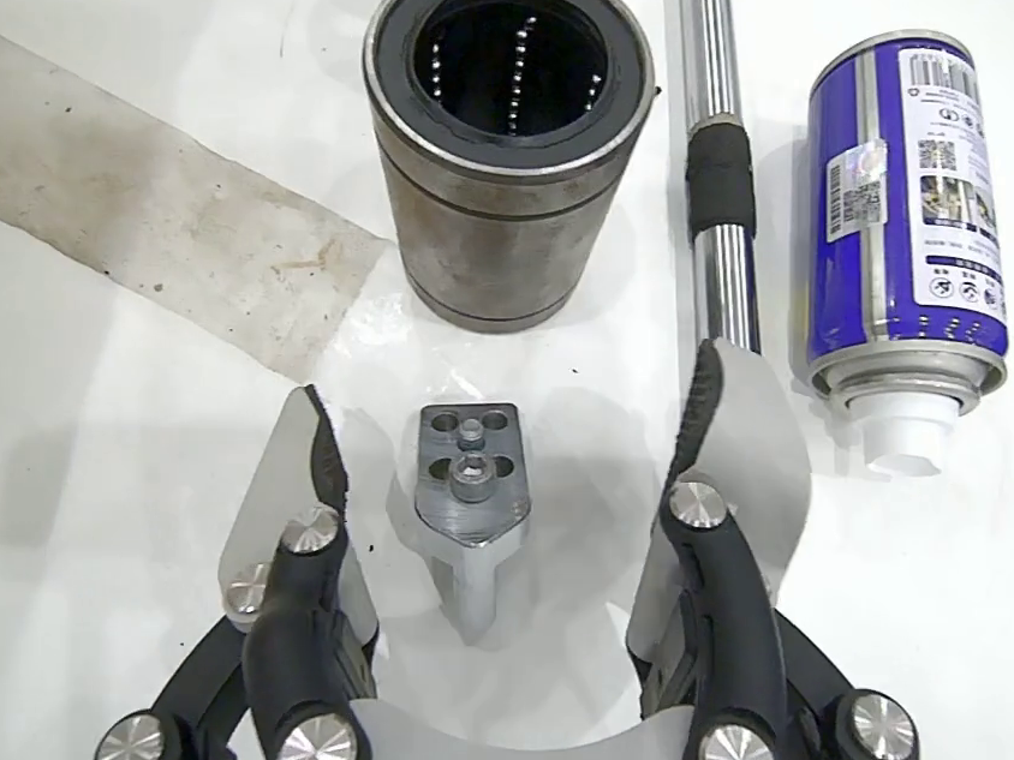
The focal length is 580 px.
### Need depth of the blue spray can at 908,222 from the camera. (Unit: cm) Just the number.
12.8

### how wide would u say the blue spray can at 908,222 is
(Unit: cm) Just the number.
4.3

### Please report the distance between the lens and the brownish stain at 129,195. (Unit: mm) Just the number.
159

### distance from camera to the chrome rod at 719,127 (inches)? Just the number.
6.4

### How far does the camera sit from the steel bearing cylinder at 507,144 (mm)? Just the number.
98

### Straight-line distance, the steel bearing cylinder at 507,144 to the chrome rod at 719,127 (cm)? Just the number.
9.1

